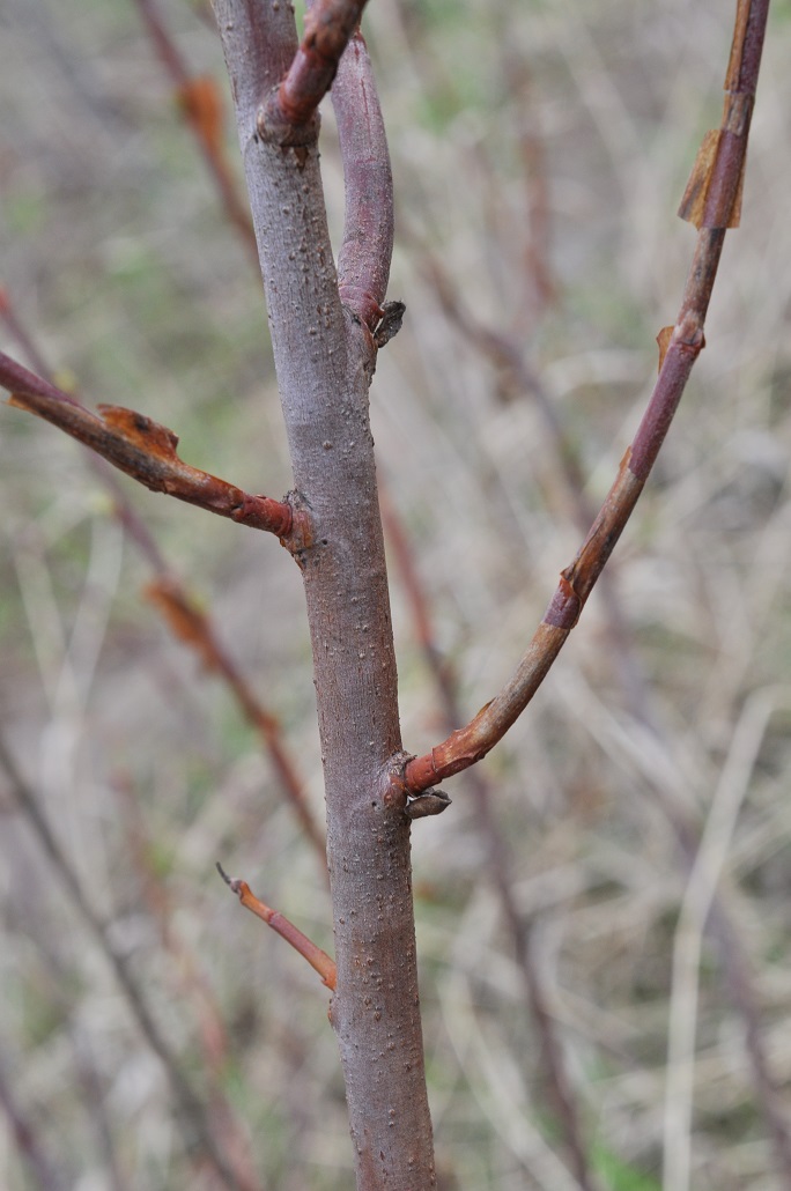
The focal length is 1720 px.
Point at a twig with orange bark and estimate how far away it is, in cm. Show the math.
Position in the image: (283, 929)
Edge pixels: (216, 866), (337, 978)
Size in the image = √((337 − 216)² + (978 − 866)²) = 165 px
True size ≈ 2.6 cm
Distance from the camera = focal length × true size ÷ size in the image = 1720 × 2.6 ÷ 165 = 27.1 cm
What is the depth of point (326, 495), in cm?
24.9
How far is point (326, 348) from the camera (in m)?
0.245
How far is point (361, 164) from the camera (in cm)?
26.1
